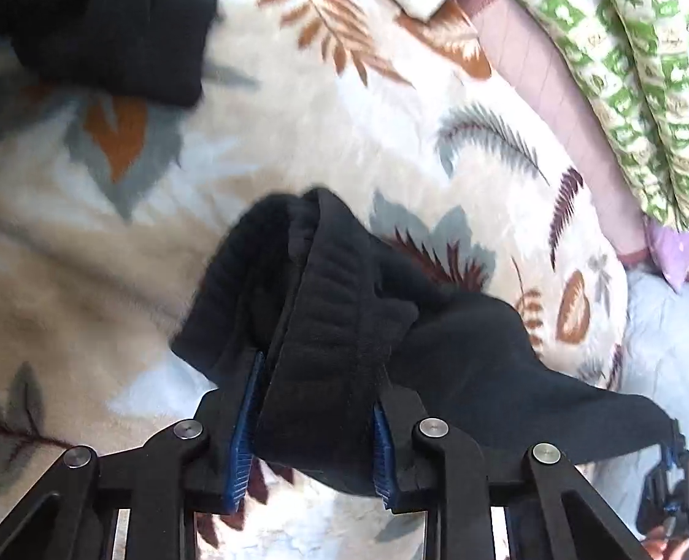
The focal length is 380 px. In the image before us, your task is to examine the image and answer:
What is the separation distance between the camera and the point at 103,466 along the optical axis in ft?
0.205

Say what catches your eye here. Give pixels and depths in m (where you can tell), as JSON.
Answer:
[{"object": "pink sheet", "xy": [543, 86], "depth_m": 0.433}, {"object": "ribbed waistband", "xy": [335, 306]}]

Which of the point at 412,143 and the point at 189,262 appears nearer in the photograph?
the point at 189,262

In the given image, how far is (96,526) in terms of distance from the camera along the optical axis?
0.049 m

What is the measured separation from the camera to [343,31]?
24.1 cm

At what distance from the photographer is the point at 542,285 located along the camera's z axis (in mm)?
410

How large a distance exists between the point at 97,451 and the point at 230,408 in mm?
100

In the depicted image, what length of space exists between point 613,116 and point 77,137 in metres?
0.562

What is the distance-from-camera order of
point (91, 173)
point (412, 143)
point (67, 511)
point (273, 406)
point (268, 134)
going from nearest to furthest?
point (67, 511) < point (273, 406) < point (91, 173) < point (268, 134) < point (412, 143)

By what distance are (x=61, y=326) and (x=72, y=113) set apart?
95mm

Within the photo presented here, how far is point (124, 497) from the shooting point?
0.059m

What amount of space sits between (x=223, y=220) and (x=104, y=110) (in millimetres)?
80

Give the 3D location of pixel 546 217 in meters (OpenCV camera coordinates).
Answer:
(0.264, -0.077, 0.436)

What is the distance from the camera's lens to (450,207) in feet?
0.983

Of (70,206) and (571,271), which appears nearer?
(70,206)

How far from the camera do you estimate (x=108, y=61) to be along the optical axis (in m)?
0.117

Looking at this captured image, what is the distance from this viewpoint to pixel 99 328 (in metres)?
0.132

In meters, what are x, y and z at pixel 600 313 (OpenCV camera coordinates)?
(0.474, 0.068, 0.577)
